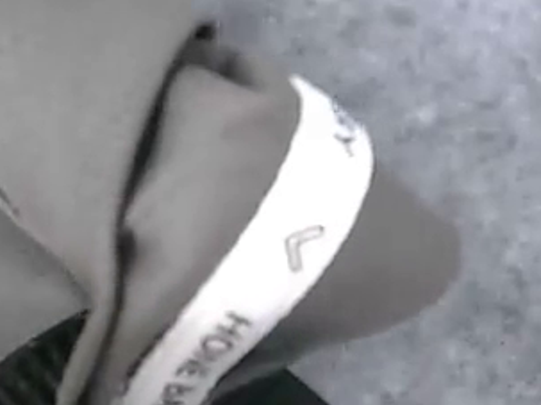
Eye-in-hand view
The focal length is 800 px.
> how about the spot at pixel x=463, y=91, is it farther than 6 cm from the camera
yep
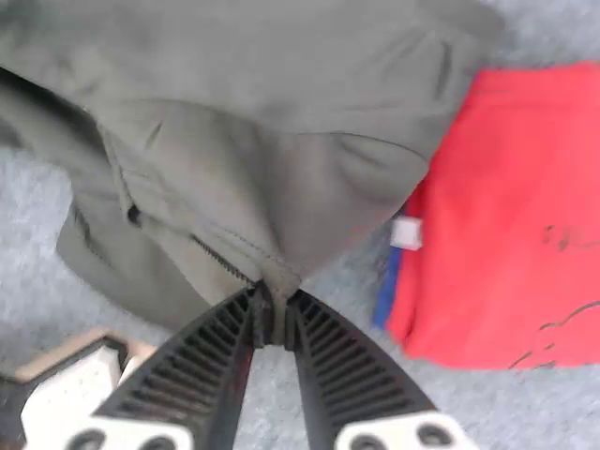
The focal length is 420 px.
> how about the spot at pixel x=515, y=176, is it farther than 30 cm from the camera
nope
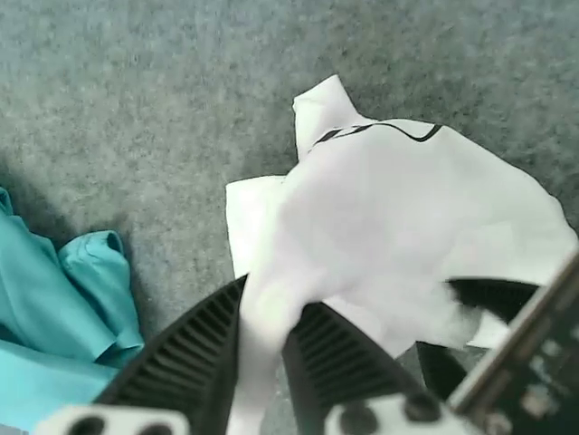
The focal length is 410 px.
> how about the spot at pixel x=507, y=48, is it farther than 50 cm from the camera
nope
